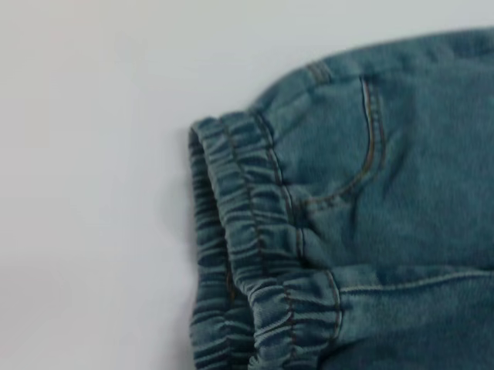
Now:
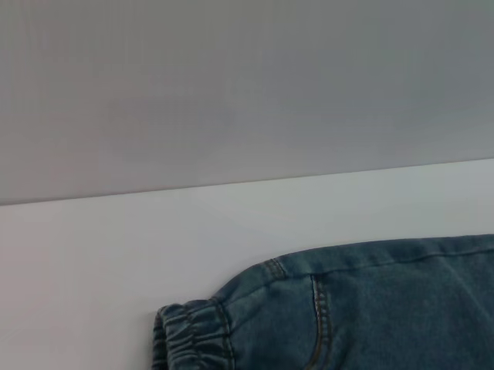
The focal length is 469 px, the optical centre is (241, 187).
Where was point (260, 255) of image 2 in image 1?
[302, 57]
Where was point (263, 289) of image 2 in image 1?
[306, 96]
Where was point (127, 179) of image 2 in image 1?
out of view
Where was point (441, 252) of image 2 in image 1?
out of view
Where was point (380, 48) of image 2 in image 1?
out of view
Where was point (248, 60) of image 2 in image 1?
out of view
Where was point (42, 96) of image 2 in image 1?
out of view
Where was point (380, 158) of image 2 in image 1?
out of view
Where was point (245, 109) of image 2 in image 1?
out of view
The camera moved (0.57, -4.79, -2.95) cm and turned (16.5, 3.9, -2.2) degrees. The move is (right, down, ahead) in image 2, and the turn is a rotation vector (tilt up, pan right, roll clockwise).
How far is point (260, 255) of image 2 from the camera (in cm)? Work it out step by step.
Match in image 1: (302, 57)
Lens distortion: small
Corrected for the turn = (302, 57) rotated by (-16.5, -3.9, 2.2) degrees = (270, 197)
Disparity in y = 197 - 255 = -58 px
Pixels from centre = 197 - 187 = 10 px
Depth = (focal length * move down - pixels from centre * move ahead) / disparity = (469 * (-4.79) - 10 * (-2.95)) / (-58) = (-2246.51 - (-29.5)) / (-58) = -2217.01 / (-58) = 38.2 cm
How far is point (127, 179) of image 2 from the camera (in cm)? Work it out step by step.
Match in image 1: out of view, so can't triangulate
Depth ≈ 40.8 cm
